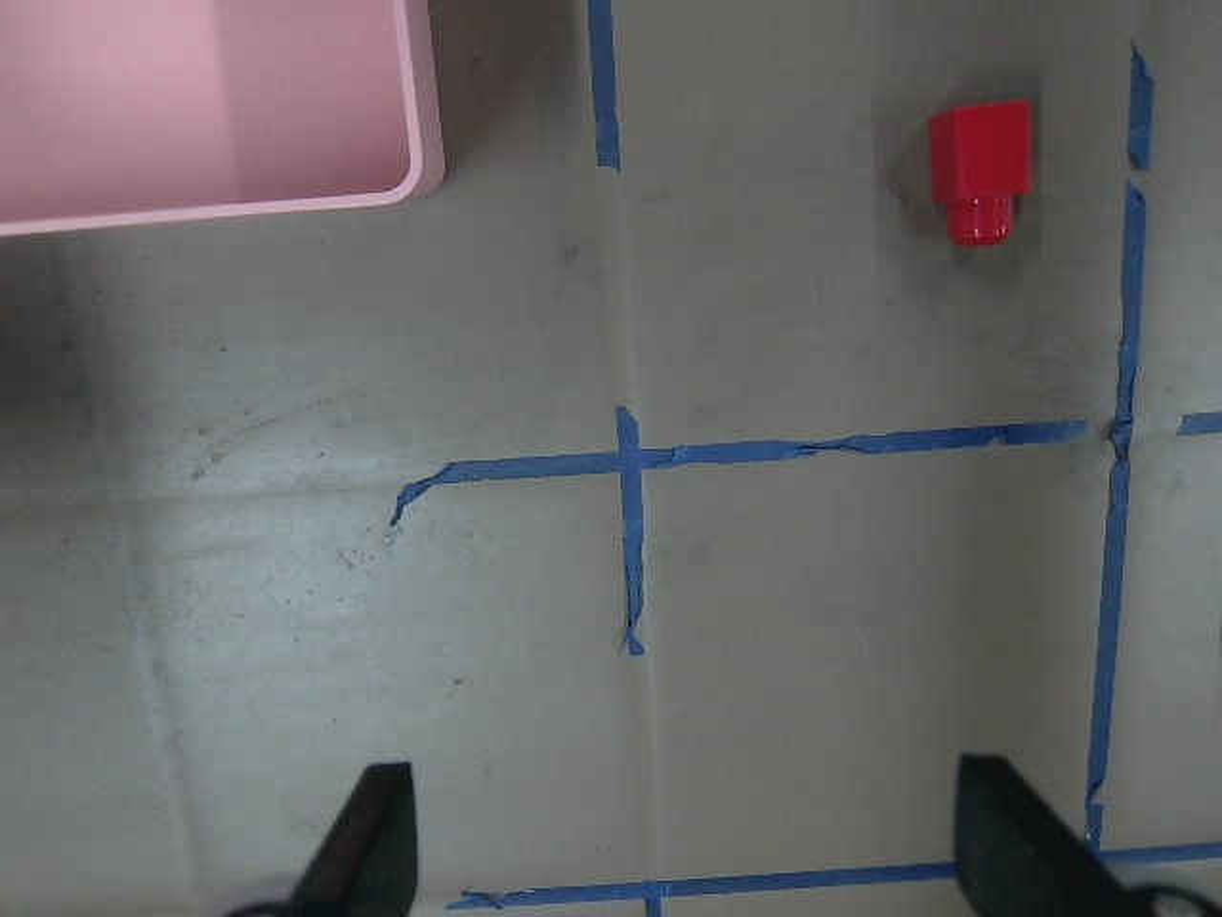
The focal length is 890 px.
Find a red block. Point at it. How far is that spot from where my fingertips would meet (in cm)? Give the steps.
Where the fingertips would meet: pixel (680, 778), depth ~ 16.0 cm
Red block: pixel (980, 155), depth ~ 36.7 cm
Forward = object depth - fingertip depth = 36.7 - 16.0 = 20.7 cm
Right of the fingertips ~ 13.9 cm
Down from the fingertips ~ -18.3 cm
Distance = sqrt(forward**2 + right**2 + down**2) = sqrt(20.7**2 + 13.9**2 + (-18.3)**2) = 30.9 cm
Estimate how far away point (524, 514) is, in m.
0.43
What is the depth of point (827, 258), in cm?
40.7
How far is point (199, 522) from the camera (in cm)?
43.3
